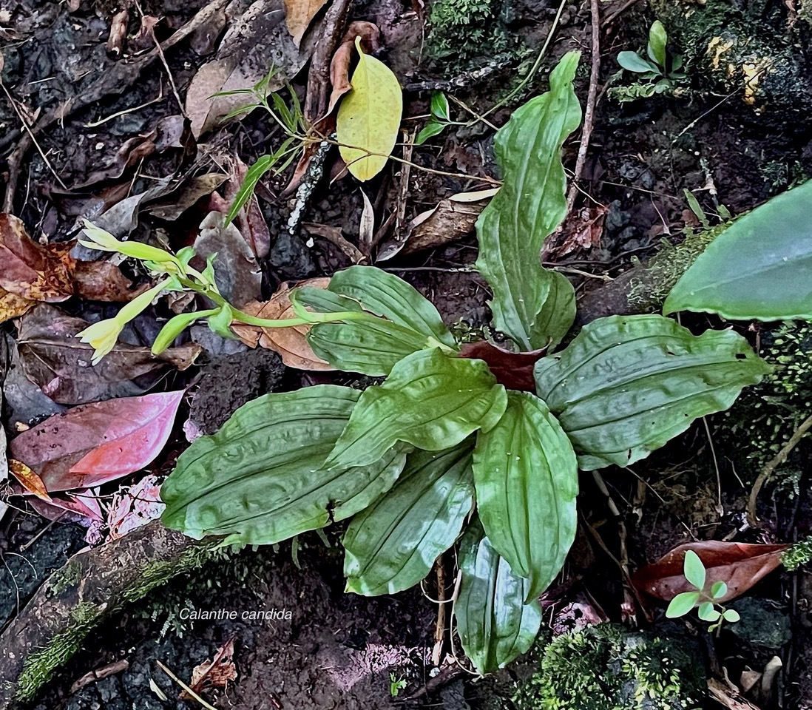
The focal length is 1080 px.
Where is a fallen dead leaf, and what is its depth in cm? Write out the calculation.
Location: (74, 359)
Edge pixels: (17, 346), (189, 365)
Apparent size = sqrt((189 - 17)^2 + (365 - 346)^2) = 173 px
True size ≈ 10.6 cm
Distance = focal length * true size / apparent size = 1080 * 10.6 / 173 = 66.2 cm
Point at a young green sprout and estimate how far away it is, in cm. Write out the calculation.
Location: (701, 596)
Edge pixels: (685, 552), (719, 628)
Apparent size = sqrt((719 - 685)^2 + (628 - 552)^2) = 83 px
True size ≈ 4.0 cm
Distance = focal length * true size / apparent size = 1080 * 4.0 / 83 = 52.0 cm
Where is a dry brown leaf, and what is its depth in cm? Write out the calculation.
Location: (439, 224)
Edge pixels: (377, 260), (495, 191)
Apparent size = sqrt((495 - 377)^2 + (260 - 191)^2) = 137 px
True size ≈ 8.3 cm
Distance = focal length * true size / apparent size = 1080 * 8.3 / 137 = 65.4 cm
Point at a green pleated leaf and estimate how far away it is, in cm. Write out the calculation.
Location: (530, 215)
Edge pixels: (520, 347), (569, 52)
Apparent size = sqrt((569 - 520)^2 + (347 - 52)^2) = 299 px
True size ≈ 15.4 cm
Distance = focal length * true size / apparent size = 1080 * 15.4 / 299 = 55.6 cm
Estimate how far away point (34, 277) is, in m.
0.68
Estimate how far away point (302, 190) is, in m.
0.68
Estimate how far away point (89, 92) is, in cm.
73.3
